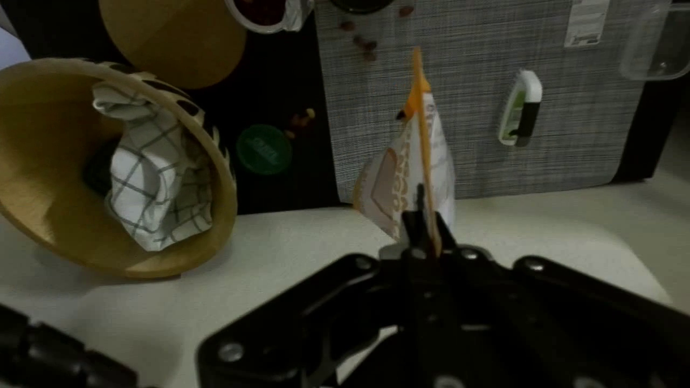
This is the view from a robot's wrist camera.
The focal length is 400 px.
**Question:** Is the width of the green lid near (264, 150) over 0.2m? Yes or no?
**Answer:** No

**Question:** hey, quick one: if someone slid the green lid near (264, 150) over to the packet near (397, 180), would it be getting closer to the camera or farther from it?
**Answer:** closer

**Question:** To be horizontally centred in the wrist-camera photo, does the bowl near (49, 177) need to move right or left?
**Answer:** right

